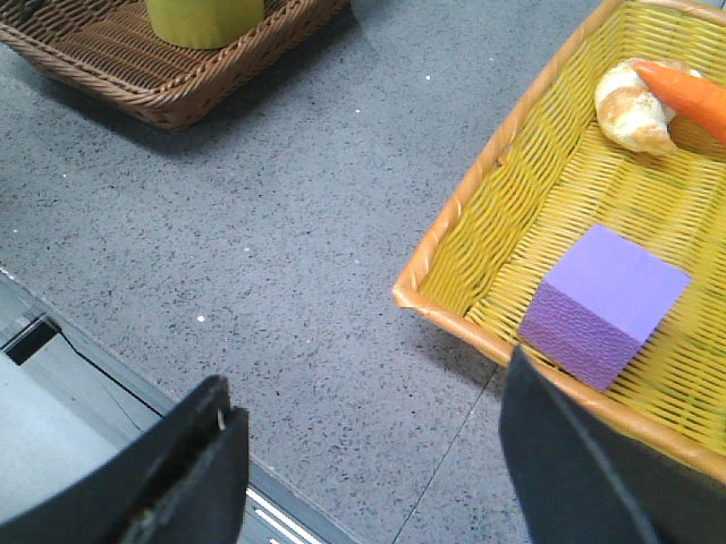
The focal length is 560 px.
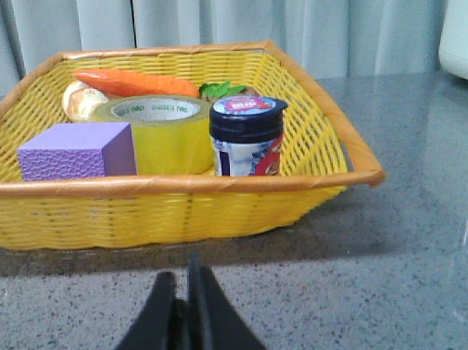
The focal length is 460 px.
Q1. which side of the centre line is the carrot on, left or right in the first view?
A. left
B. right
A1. B.

